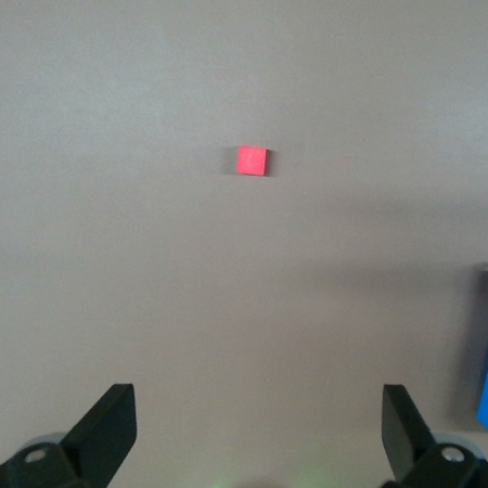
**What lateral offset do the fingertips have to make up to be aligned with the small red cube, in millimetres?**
left: 36

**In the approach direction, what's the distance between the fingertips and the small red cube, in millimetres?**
390

